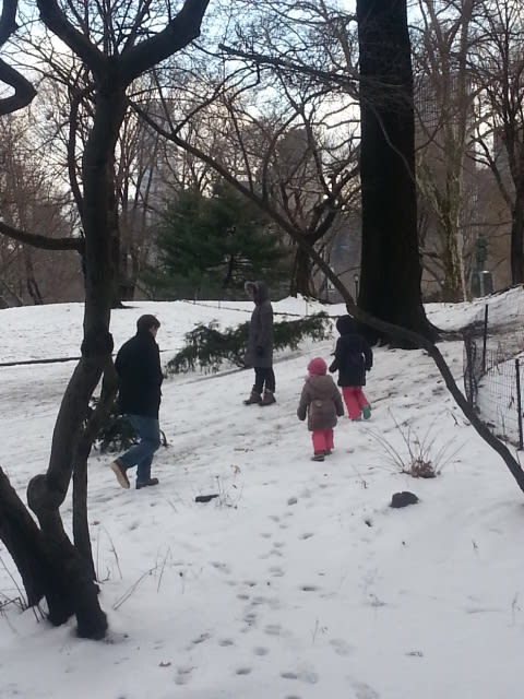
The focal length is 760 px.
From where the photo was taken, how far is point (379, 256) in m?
12.3

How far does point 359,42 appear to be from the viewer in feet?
32.5

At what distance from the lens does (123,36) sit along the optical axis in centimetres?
547

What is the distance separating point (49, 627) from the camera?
401cm

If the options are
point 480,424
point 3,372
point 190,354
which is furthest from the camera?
point 3,372

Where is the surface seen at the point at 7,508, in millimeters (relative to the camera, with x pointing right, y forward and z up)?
(-1305, 3893, -813)

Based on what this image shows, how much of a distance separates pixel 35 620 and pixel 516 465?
2.95 m

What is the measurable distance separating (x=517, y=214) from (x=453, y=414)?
1673cm

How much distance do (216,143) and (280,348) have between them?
13.6 feet

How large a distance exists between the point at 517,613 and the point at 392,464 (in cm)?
295

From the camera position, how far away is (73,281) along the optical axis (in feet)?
173

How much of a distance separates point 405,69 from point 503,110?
1314cm

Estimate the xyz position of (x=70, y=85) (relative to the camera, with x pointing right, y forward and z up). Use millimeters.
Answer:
(-1791, 7109, 2465)

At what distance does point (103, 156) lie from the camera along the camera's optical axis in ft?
12.0

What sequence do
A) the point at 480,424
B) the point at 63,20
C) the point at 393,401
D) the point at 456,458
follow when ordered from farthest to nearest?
the point at 393,401
the point at 456,458
the point at 480,424
the point at 63,20

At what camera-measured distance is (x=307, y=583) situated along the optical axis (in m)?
4.62

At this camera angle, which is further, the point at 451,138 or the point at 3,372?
the point at 451,138

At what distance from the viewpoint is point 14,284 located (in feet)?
165

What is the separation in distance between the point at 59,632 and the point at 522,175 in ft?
70.2

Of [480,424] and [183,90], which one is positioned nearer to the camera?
[480,424]

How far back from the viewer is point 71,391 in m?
3.95

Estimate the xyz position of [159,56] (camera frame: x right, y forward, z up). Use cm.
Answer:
(-50, 370, 143)

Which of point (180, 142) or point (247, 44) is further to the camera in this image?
point (247, 44)
